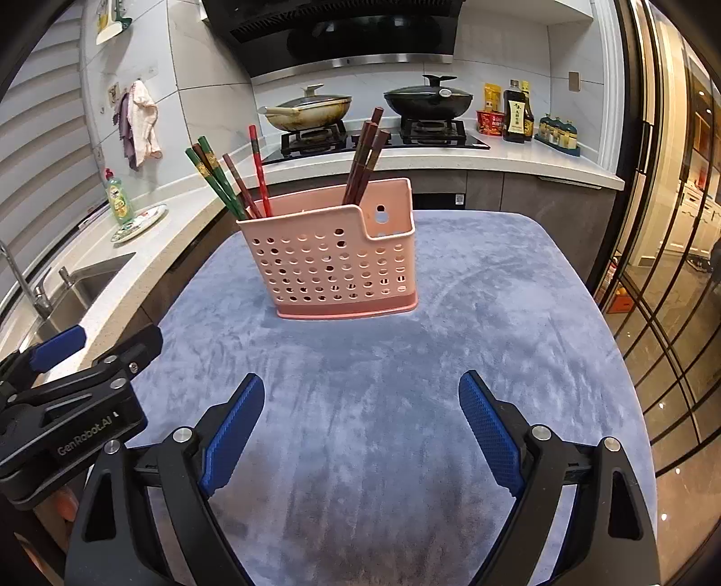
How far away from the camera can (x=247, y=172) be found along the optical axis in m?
0.765

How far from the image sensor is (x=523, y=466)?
2.47 inches

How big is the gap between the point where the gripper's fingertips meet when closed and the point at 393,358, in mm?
168

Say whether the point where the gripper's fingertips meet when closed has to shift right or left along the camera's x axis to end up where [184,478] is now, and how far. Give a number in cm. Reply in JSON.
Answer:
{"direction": "left", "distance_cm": 5.0}

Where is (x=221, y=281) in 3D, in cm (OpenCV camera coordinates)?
(-25.0, -3.8, 45.1)

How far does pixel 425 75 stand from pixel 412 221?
86.7 cm

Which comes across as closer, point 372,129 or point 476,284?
point 372,129

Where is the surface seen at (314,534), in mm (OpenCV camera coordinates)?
(-40, 190, 169)

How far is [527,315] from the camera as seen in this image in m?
0.307

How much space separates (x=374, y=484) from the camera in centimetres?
19.9

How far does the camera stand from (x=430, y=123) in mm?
857

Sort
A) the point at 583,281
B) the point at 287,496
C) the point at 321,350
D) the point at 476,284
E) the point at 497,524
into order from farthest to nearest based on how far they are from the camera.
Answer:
1. the point at 583,281
2. the point at 476,284
3. the point at 321,350
4. the point at 287,496
5. the point at 497,524

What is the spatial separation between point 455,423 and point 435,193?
0.698 metres

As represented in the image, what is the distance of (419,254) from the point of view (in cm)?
42.5

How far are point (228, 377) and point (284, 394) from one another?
0.270ft

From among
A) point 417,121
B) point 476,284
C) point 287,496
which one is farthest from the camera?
point 417,121

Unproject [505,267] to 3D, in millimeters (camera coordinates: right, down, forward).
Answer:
(215, -54, 379)

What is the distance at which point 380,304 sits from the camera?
33.5 centimetres

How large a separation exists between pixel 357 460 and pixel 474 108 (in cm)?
141.0

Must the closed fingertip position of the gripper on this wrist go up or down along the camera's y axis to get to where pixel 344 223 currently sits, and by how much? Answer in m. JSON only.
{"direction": "up", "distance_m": 0.113}

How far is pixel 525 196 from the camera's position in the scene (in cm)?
72.9

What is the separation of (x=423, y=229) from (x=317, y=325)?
0.269 meters

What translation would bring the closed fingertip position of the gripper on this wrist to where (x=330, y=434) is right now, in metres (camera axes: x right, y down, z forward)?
(-0.031, 0.086, 0.110)

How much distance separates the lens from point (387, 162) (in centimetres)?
69.7

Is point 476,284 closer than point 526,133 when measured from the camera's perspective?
Yes

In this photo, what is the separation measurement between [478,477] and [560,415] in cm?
10.5

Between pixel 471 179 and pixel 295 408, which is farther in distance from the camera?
pixel 471 179
